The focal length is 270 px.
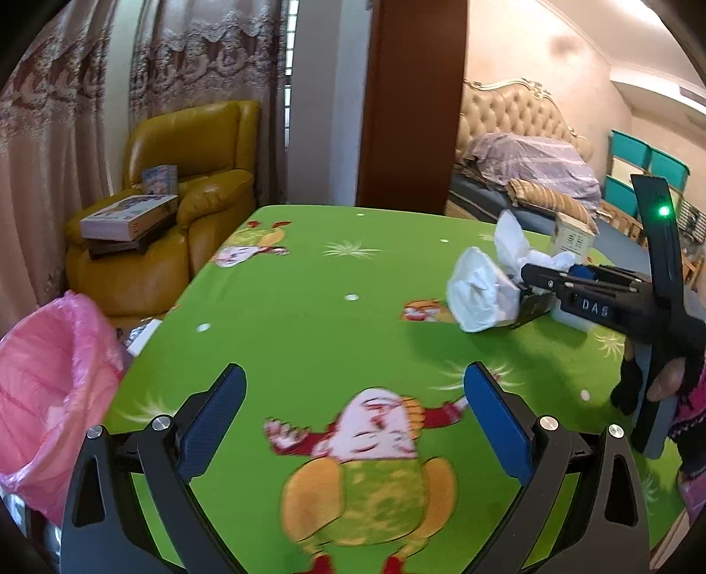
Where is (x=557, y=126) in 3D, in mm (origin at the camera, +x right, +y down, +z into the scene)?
(1844, -1508, 1608)

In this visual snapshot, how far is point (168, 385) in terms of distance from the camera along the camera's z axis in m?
0.163

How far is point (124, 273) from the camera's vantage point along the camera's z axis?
0.701m

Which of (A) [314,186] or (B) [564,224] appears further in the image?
(A) [314,186]

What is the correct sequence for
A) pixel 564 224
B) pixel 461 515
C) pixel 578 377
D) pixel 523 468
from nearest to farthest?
pixel 523 468, pixel 461 515, pixel 578 377, pixel 564 224

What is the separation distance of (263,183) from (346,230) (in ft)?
4.545

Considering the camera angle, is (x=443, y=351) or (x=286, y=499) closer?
(x=286, y=499)

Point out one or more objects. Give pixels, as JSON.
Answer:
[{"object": "pink-lined bin", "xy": [49, 380]}]

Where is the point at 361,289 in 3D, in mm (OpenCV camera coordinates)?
(6, -2, 277)

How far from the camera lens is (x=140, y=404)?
0.469ft

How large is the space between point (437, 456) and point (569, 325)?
0.745 ft

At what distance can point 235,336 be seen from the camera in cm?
21.3

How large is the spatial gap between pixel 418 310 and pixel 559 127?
2732 millimetres

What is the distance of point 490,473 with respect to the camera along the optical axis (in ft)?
0.418

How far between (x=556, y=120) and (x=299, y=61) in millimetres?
2209

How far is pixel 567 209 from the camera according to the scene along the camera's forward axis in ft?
3.455

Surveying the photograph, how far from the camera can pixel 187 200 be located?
77.2 cm

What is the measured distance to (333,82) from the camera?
3.654ft
